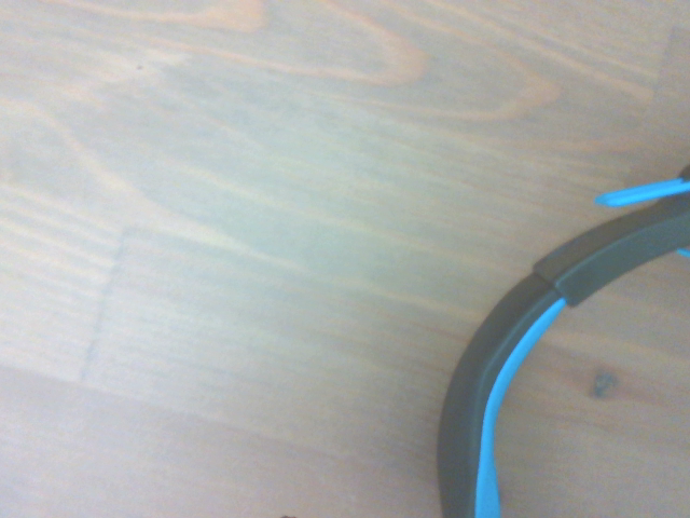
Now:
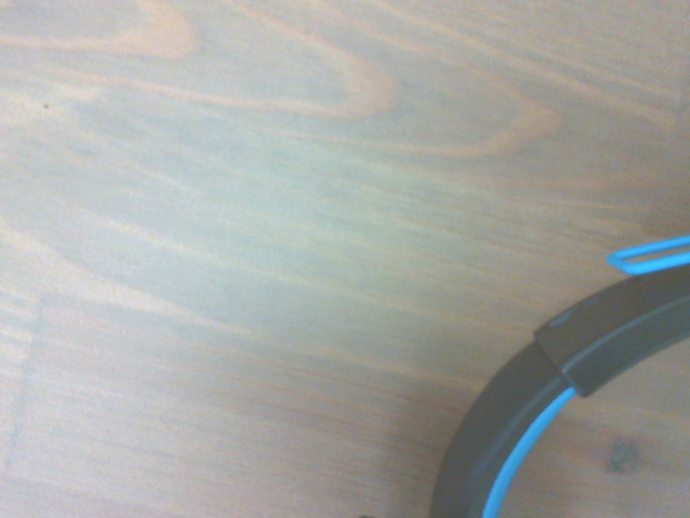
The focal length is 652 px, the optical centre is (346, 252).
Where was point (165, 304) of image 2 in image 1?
[226, 239]
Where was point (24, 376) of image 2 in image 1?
[104, 296]
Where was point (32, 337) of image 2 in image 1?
[113, 263]
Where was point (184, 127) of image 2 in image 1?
[247, 90]
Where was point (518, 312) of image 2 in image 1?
[521, 253]
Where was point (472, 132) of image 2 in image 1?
[487, 101]
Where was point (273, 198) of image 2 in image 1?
[319, 151]
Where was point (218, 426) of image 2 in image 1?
[267, 344]
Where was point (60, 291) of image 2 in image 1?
[138, 225]
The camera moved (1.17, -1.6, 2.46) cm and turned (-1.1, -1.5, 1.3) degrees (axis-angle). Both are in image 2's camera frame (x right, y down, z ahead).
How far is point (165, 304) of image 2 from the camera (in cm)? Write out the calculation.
In image 1: (226, 239)
Lens distortion: small
With the camera's turn undone = (226, 239) rotated by (1.1, 1.5, -1.3) degrees = (243, 229)
Parallax in x = 243 - 165 = 78 px
Pixels from centre = 243 - 346 = -103 px
Depth = (focal length * move right - pixels from centre * move ahead) / parallax = (652 * 1.17 - (-103) * 2.46) / 78 = (762.84 - (-253.38)) / 78 = 1016.22 / 78 = 13.0 cm
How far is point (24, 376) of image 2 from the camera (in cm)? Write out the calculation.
In image 1: (104, 296)
Lens distortion: small
With the camera's turn undone = (104, 296) rotated by (1.1, 1.5, -1.3) degrees = (124, 288)
Parallax in x = 124 - 24 = 100 px
Pixels from centre = 124 - 346 = -222 px
Depth = (focal length * move right - pixels from centre * move ahead) / parallax = (652 * 1.17 - (-222) * 2.46) / 100 = (762.84 - (-546.12)) / 100 = 1308.96 / 100 = 13.1 cm
